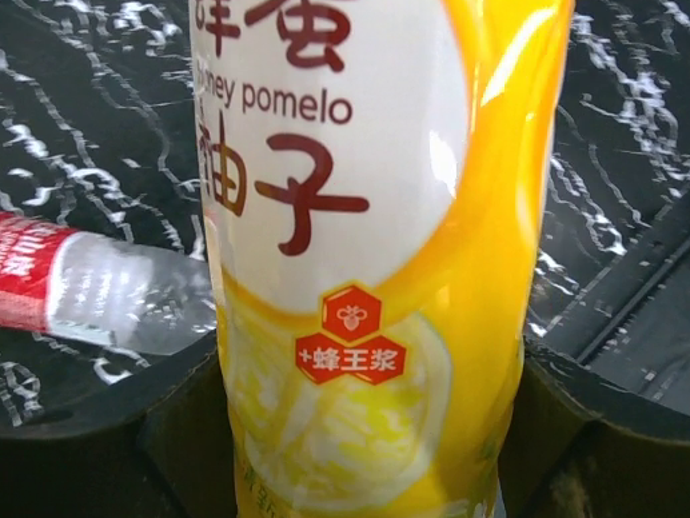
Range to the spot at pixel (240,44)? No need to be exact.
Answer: approximately 62 mm
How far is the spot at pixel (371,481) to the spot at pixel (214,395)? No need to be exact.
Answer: approximately 33 mm
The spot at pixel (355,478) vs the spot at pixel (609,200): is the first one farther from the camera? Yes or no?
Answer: no
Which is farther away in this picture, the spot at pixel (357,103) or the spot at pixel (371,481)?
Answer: the spot at pixel (371,481)
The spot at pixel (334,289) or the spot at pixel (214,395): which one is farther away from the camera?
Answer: the spot at pixel (214,395)
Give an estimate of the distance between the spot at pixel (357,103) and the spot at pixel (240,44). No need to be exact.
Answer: approximately 15 mm
